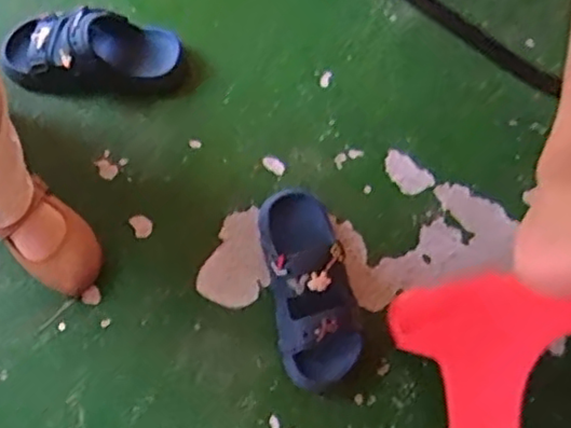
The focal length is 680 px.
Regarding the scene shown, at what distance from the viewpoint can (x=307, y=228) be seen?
2.838 ft

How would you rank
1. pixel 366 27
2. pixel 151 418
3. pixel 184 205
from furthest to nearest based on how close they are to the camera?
pixel 366 27, pixel 184 205, pixel 151 418

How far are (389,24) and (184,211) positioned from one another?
0.405 metres

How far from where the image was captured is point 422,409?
857 millimetres

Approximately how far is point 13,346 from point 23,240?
135mm

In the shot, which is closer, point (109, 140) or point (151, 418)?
point (151, 418)

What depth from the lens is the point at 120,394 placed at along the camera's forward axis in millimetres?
829

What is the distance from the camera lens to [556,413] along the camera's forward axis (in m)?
0.863

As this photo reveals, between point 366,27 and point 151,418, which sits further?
point 366,27

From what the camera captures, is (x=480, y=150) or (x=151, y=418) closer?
(x=151, y=418)

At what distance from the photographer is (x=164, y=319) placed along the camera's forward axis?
855 millimetres

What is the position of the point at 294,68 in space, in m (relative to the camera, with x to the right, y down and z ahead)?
(0.012, -0.212, 0.994)

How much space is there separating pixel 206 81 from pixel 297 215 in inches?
9.48

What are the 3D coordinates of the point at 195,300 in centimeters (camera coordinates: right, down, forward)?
(-11.6, 11.1, 87.3)

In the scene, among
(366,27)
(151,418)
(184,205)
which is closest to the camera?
(151,418)

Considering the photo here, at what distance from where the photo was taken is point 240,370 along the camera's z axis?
851mm

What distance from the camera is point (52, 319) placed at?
85.2cm

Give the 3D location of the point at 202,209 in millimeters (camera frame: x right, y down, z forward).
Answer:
(-112, -6, 908)

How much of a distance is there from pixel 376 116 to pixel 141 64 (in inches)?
13.38

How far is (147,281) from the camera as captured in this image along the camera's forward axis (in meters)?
0.870

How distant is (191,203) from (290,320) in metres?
0.214

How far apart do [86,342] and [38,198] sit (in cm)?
19.3

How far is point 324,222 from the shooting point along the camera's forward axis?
87.8 cm
